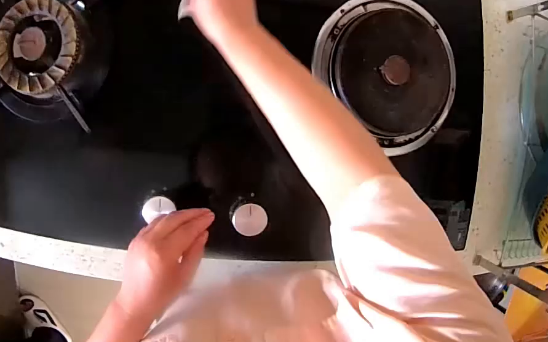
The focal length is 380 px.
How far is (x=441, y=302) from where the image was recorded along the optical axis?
0.219 m

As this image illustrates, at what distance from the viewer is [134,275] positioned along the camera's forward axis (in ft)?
1.151

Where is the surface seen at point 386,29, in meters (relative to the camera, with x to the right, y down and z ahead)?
(0.147, -0.174, 0.442)

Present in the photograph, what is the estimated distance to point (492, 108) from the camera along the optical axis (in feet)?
1.747

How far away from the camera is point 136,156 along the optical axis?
3.721ft

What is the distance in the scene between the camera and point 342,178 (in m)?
0.321

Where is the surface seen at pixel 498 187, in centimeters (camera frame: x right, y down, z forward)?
(38.0, 4.3, 55.9)

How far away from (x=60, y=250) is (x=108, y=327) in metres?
0.180

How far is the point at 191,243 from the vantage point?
1.214 feet

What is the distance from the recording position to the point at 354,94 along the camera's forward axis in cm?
45.7

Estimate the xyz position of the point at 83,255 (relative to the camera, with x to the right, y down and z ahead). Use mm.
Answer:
(-261, 128, 476)

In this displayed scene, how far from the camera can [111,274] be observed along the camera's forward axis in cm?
47.9

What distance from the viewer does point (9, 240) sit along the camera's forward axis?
0.452 m
